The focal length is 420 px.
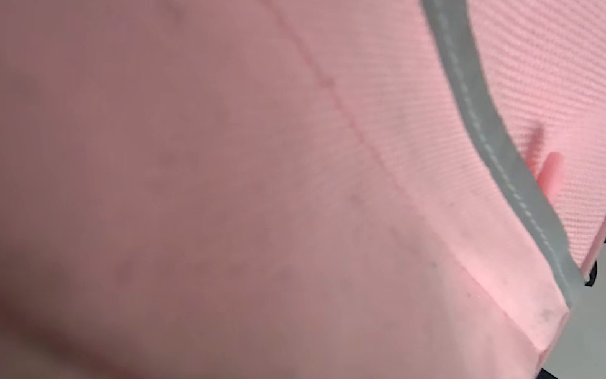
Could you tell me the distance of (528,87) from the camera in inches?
3.25

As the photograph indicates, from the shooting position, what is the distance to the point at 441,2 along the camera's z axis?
0.058 metres

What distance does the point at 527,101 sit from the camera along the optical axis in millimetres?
84

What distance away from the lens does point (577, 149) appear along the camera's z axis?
0.374ft

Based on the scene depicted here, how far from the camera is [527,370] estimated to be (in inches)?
5.13
